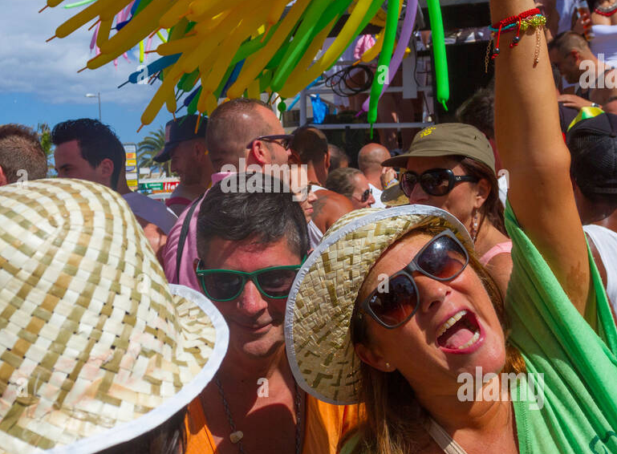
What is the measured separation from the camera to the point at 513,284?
5.11ft

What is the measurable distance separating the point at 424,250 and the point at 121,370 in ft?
2.45

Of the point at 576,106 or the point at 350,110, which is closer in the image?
the point at 576,106

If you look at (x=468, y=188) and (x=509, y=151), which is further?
(x=468, y=188)

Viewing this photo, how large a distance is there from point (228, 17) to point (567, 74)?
357 cm

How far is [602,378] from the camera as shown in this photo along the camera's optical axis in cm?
139

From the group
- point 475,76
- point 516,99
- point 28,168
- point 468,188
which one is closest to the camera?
point 516,99

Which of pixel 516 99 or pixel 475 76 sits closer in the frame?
pixel 516 99

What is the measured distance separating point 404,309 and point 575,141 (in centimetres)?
146

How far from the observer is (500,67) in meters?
1.44

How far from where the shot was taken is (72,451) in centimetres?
95

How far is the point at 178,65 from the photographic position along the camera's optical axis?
1415mm

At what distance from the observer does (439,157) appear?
8.18 ft

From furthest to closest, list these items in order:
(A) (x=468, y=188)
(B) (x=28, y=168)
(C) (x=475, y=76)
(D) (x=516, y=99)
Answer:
(C) (x=475, y=76), (B) (x=28, y=168), (A) (x=468, y=188), (D) (x=516, y=99)

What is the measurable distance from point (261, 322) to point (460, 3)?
406 cm

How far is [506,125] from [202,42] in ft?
2.22

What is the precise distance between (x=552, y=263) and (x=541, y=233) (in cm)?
7

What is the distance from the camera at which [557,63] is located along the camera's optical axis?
14.6ft

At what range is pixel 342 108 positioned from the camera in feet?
19.7

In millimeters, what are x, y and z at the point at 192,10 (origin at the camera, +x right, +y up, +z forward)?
(-234, 433, 1299)

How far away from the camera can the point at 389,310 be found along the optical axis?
4.80ft

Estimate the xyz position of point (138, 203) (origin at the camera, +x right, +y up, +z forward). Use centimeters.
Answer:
(-84, 12, 320)

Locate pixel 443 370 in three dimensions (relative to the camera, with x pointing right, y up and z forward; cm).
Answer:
(28, -30, 143)
